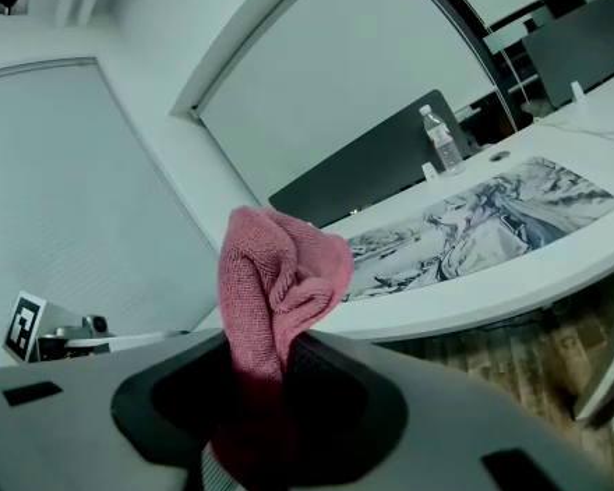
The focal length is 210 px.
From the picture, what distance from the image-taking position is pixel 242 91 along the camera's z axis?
0.891m

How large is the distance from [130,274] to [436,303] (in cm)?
92.0

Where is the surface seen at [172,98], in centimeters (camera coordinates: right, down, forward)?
(-70.9, -79.9, 83.0)

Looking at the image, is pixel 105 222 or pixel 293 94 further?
pixel 293 94

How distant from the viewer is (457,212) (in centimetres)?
45.1

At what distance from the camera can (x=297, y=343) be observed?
9.3 cm

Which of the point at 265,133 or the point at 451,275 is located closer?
the point at 451,275

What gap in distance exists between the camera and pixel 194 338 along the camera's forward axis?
0.083 metres

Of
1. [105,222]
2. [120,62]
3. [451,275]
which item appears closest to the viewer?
[451,275]

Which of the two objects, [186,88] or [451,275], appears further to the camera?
[186,88]

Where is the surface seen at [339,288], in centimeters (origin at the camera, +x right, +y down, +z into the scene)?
(1.6, 2.1, 10.4)

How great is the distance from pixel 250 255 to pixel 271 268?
1.1 centimetres

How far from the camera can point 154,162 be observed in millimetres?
802

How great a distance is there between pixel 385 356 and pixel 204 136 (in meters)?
1.364

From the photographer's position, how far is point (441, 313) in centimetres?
28.6

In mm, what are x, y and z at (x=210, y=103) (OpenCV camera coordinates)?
(-539, -822, 972)

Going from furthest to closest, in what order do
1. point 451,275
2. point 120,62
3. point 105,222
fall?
point 120,62 → point 105,222 → point 451,275

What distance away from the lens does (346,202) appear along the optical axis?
85.0 centimetres

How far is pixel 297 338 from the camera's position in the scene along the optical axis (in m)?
0.095

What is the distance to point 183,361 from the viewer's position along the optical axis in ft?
0.208

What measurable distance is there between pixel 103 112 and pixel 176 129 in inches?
16.06

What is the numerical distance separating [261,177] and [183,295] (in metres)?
0.735

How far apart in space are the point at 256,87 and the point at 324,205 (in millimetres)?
697
